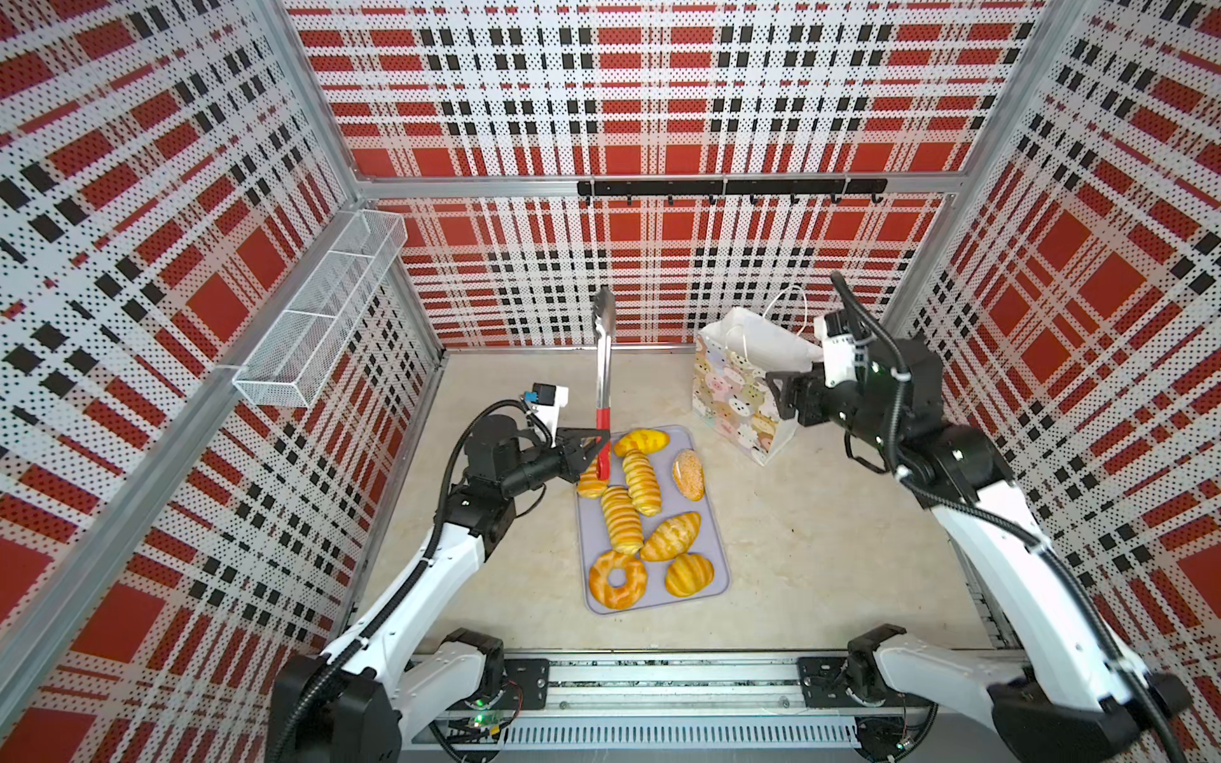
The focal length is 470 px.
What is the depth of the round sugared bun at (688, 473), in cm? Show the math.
True size ≈ 10.3 cm
Endpoints: (688, 448), (688, 498)
Apparent size = 498 - 448 = 50 px
Depth = focal length × true size / apparent size = 470 × 10.3 / 50 = 96.8 cm
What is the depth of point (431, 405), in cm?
113.7
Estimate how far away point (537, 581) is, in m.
0.86
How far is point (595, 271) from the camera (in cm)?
110.2
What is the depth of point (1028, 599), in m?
0.40
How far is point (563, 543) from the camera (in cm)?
90.4
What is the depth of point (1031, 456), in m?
0.79
